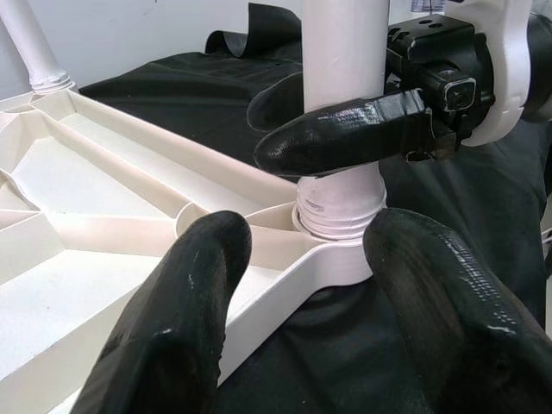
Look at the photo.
Query: Is the corner socket at pixel (341,216) nearer the camera than the spot at pixel (448,28), or is it the reverse?
Result: spot at pixel (448,28)
Query: How far off is the spot at pixel (316,279) from whoever took this picture (mm)? Roughly is fine. Leave out the unit.
Result: 185
Query: Which sits further from the lens, the spot at pixel (234,77) or the spot at pixel (434,313)?
Result: spot at pixel (234,77)
Query: closer one? the spot at pixel (467,38) / the spot at pixel (393,259)
Result: spot at pixel (393,259)
Query: I want to know how far the spot at pixel (310,149) is from the camera. [mm] Roughly is fine. Leave out the unit.
Result: 122
Query: Estimate how far the corner socket at pixel (341,216) lies from the spot at pixel (467,38) in the physical scene. [mm] Roughly is fine. Leave out the unit.
Result: 89
Query: Based on this photo, what's the distance between the spot at pixel (393,259) and the spot at pixel (234,77) (mm)? Roughly is fine. Leave out the unit.
Result: 423
